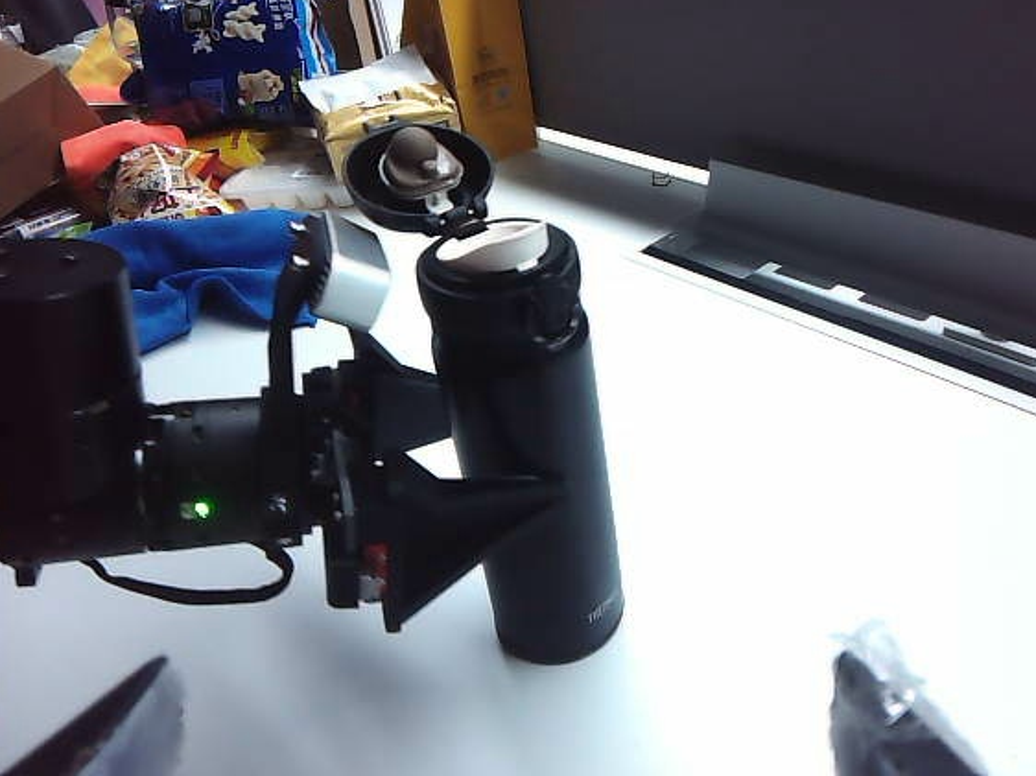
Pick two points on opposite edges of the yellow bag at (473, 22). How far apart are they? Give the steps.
True size ≈ 13.9 cm
Endpoints: (401, 33), (520, 16)
Size in pixels = √((520 − 401)² + (33 − 16)²) = 120 px
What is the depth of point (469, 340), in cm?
30.3
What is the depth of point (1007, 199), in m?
0.60
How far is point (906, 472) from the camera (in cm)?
47.2
